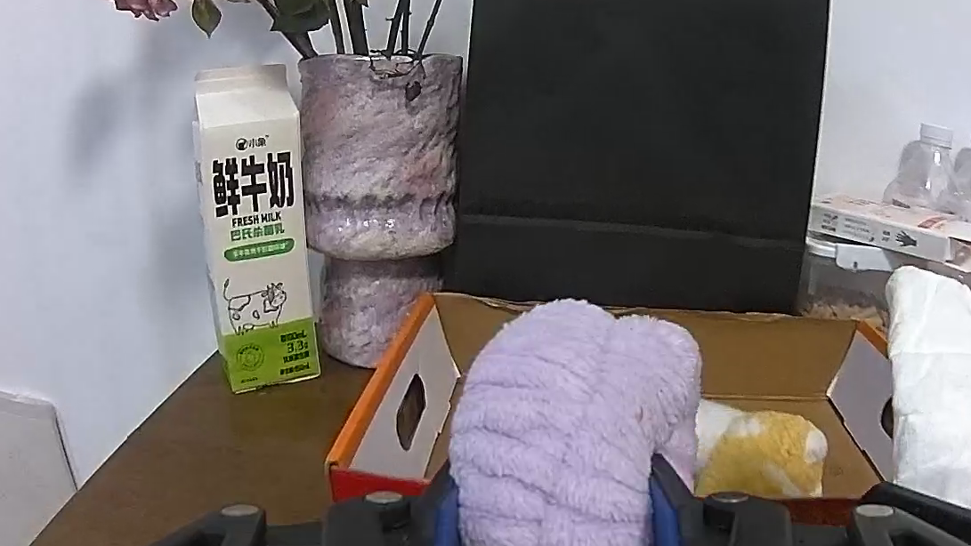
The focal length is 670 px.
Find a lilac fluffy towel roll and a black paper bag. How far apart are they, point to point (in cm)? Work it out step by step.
Lilac fluffy towel roll: at (570, 401), depth ~ 13.3 cm
Black paper bag: at (639, 124), depth ~ 44.7 cm
Offset across the image ~ 15.5 cm
Depth offset = 44.7 - 13.3 = 31.4 cm
Distance = sqrt(offset across the image**2 + depth offset**2) = sqrt(15.5**2 + 31.4**2) = 35.0 cm
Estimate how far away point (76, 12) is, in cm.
51.0
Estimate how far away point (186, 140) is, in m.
0.560
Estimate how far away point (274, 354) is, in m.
0.462
